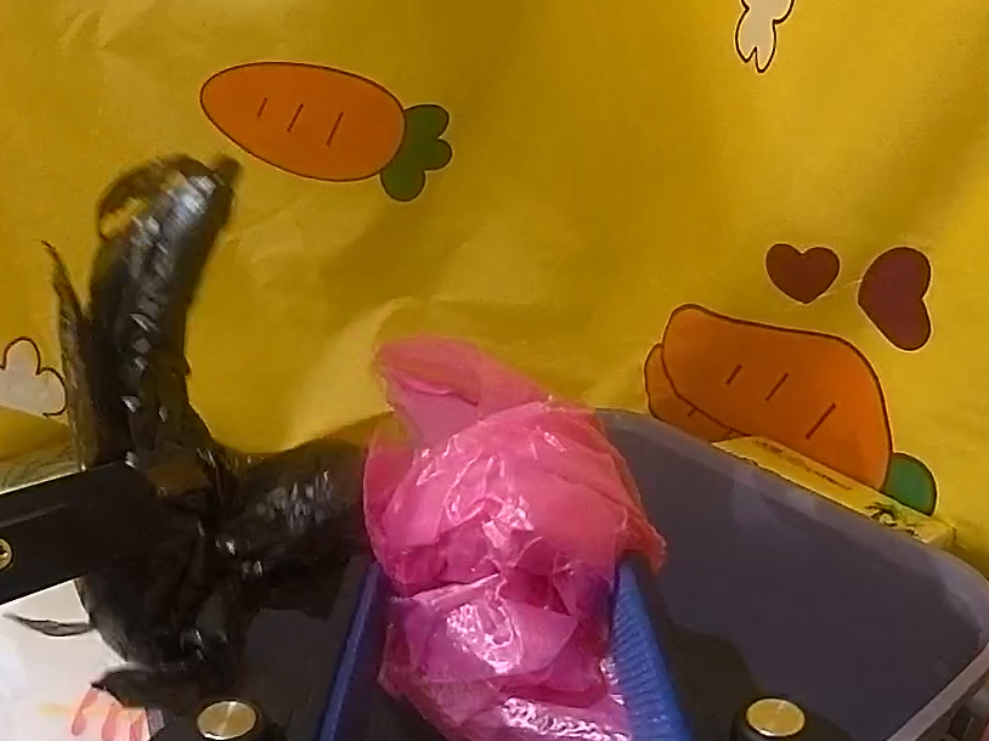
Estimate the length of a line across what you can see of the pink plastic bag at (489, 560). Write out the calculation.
Physical size ≈ 3.8 cm
Edges: (373, 549), (615, 572)
Size in pixels = √((615 − 373)² + (572 − 549)²) = 243 px
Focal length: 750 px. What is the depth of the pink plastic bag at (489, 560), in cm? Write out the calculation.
Depth = focal length × physical size / size in pixels = 750 × 3.8 / 243 = 11.7 cm
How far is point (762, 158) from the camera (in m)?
0.324
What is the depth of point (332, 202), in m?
0.480
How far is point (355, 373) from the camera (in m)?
0.520
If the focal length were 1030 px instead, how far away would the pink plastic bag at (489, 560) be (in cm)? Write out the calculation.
Depth = focal length × physical size / size in pixels = 1030 × 3.8 / 243 = 16.1 cm
